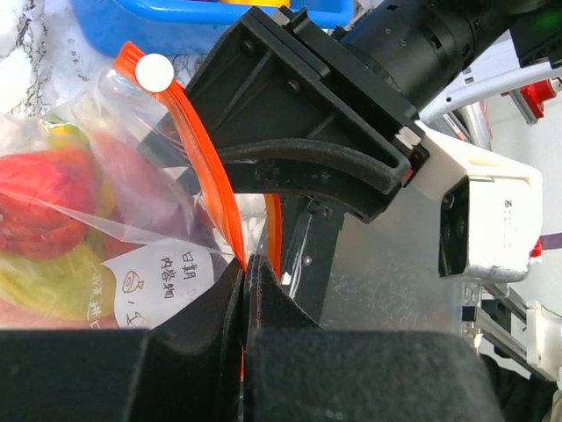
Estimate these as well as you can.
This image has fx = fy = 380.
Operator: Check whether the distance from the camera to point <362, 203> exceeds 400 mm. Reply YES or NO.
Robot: NO
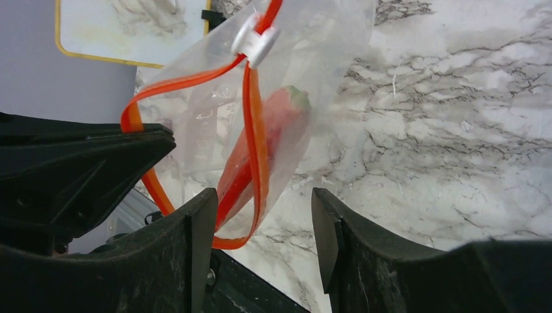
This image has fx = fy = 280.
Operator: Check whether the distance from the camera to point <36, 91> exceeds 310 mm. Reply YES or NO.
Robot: YES
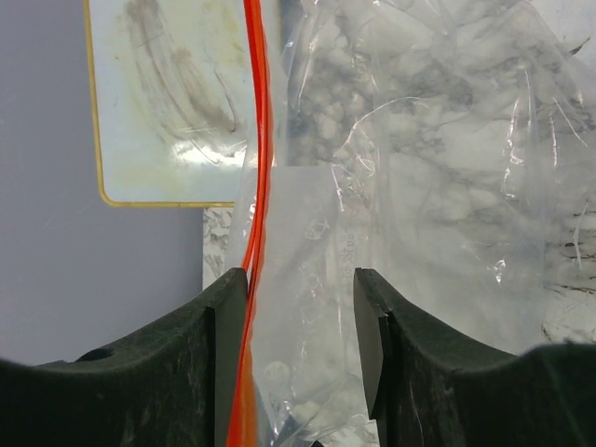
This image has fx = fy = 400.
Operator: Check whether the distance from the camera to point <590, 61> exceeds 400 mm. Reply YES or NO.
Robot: NO
